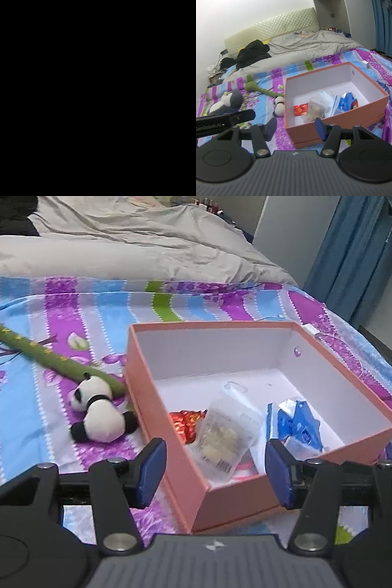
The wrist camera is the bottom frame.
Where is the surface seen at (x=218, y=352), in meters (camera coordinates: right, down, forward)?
(0.041, -0.073, 0.587)

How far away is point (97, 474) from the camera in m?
0.093

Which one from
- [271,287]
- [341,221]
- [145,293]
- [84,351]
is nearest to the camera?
[84,351]

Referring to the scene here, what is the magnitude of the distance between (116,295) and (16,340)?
26.2 cm

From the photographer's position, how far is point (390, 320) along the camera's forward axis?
2.093 metres

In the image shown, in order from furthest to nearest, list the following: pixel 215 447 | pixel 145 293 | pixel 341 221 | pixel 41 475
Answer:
pixel 341 221 > pixel 145 293 > pixel 215 447 > pixel 41 475

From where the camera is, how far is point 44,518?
65mm

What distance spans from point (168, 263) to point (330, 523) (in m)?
0.850

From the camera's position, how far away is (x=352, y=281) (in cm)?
210.7

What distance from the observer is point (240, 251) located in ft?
3.595

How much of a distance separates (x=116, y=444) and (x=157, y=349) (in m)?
0.174

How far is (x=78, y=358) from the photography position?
1.850 ft

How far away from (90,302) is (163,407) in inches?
17.35

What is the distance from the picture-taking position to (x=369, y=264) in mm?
1951

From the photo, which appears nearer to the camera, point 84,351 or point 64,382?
point 64,382

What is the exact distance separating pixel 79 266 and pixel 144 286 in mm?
172

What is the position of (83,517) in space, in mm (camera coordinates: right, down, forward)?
(-136, 151, 351)

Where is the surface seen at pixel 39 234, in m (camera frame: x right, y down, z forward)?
(-0.514, -0.495, 0.862)

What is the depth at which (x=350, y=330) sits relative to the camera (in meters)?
0.812

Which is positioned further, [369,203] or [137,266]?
[369,203]

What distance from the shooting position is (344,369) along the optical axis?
508mm

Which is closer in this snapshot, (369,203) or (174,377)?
(174,377)

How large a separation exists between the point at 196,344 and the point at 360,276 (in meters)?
2.056
